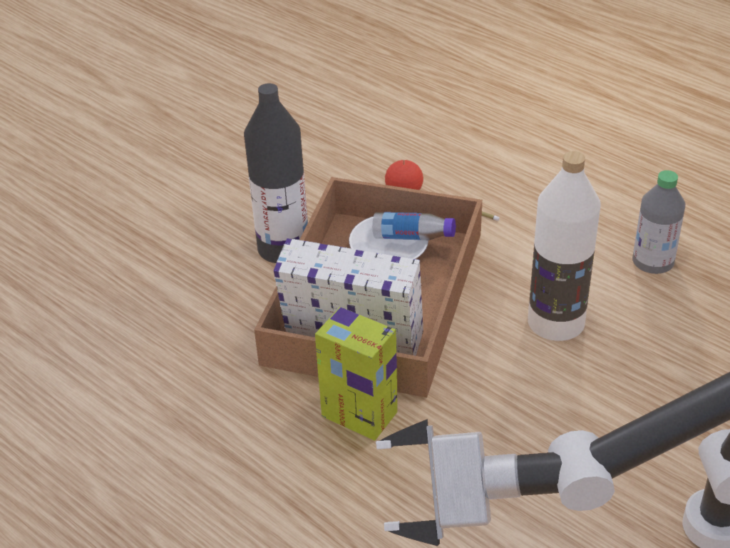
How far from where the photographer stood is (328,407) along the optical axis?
1.663 m

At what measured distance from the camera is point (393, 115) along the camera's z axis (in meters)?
2.250

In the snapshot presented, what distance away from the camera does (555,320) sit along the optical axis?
176.0cm

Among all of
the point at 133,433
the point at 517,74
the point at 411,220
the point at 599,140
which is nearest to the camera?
the point at 133,433

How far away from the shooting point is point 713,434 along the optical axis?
1.446 m

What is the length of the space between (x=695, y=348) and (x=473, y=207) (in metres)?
0.422

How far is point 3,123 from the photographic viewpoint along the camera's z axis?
227.1 cm

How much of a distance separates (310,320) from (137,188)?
1.758 ft

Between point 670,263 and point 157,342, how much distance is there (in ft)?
2.696

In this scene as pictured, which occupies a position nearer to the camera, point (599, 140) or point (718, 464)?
point (718, 464)

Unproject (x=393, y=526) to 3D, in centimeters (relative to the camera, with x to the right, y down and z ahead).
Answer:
(3.4, 29.8, 139.0)

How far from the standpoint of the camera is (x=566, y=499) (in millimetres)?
1331

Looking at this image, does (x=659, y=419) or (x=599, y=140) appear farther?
(x=599, y=140)

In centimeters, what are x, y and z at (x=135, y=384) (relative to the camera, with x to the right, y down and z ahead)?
(-34.1, 16.4, 174.6)

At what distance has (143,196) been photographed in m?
2.085

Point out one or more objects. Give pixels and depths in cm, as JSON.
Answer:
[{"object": "bottle", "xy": [659, 225], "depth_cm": 182.8}]

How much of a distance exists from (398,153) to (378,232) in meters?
0.293

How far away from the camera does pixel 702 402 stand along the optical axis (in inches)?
51.74
